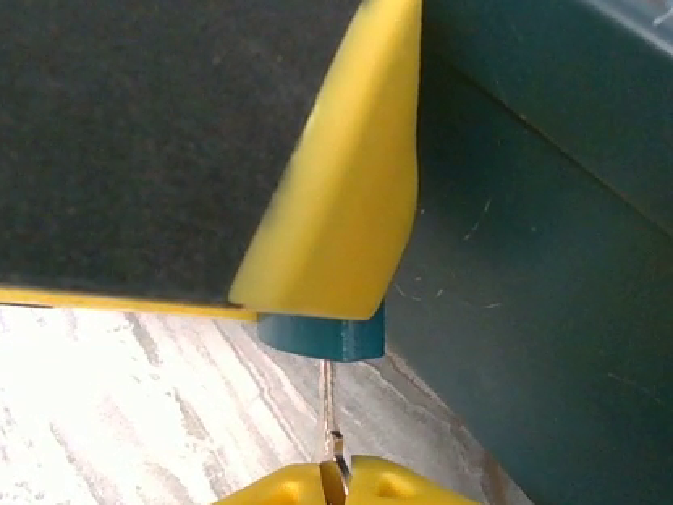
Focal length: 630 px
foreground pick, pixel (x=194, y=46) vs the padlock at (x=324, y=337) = pixel (x=194, y=46)
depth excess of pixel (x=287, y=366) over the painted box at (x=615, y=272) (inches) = 3
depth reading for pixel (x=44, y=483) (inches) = 5
